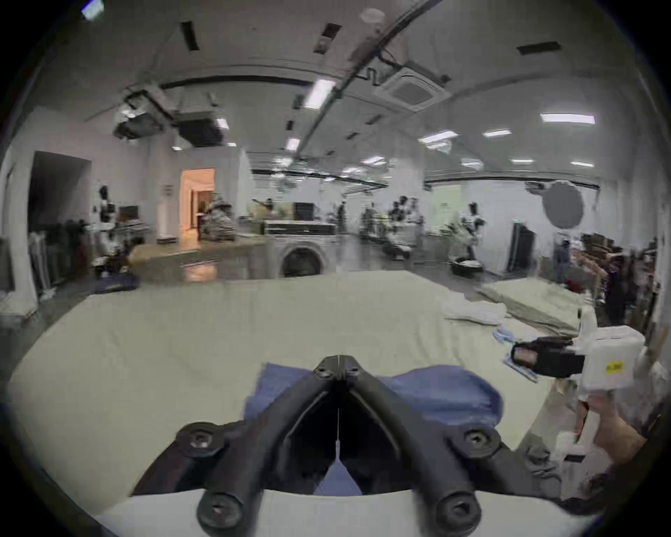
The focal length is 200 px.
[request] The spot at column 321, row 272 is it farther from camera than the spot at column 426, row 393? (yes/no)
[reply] Yes
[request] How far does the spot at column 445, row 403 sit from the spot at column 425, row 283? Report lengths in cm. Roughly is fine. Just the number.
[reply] 91
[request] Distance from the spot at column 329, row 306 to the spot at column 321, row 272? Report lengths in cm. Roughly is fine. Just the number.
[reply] 99
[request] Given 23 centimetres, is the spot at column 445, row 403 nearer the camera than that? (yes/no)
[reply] No
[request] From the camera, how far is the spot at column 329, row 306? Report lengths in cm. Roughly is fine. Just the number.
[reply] 79
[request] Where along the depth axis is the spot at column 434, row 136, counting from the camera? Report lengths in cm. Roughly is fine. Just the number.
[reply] 439
